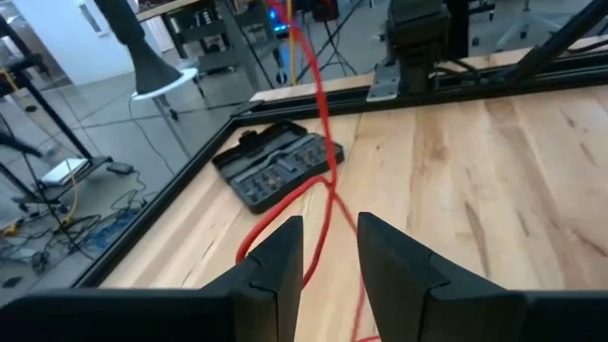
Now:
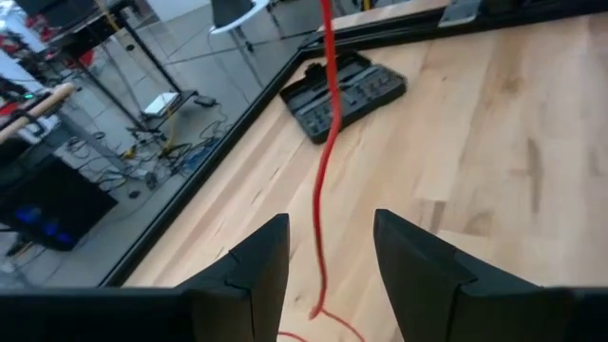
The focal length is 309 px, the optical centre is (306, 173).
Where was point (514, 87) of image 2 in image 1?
[441, 156]
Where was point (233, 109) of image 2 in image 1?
[152, 178]
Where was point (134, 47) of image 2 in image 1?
[36, 108]
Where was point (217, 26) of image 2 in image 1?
[139, 92]
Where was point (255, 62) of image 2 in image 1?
[179, 130]
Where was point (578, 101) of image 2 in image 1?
[495, 168]
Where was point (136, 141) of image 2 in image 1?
[24, 214]
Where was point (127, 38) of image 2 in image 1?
[28, 99]
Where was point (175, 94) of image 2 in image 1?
[83, 160]
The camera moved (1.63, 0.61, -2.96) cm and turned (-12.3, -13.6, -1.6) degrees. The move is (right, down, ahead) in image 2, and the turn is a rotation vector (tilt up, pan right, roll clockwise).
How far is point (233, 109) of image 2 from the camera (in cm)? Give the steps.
Same point in image 1: (152, 178)
Lens distortion: small
Without the rotation = (152, 178) rotated by (12.3, 13.6, 1.6) degrees = (234, 110)
Parallax in x = 234 - 233 = 1 px, too small to triangulate
Depth by eye ≈ 247.6 cm
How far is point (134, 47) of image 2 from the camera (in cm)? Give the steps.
Same point in image 1: (36, 108)
Lens distortion: small
Without the rotation = (36, 108) rotated by (12.3, 13.6, 1.6) degrees = (135, 45)
Parallax in y = 45 - 47 = -2 px, too small to triangulate
Depth by eye ≈ 233.6 cm
